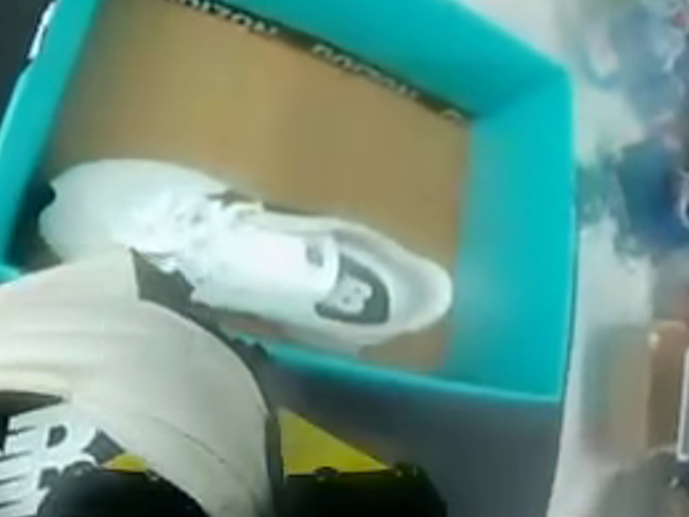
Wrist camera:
Tell me if the shoebox at <531, 229> is farther away than the spot at <515, 1>. Yes or no?
Answer:
No
Find the depth of the spot at <451, 505>. No need to be exact. Don't use digits.
Answer:
Twenty-one inches
How far back from the lens is the spot at <157, 449>? No need to be exact. Don't use digits.
Answer:
Three inches
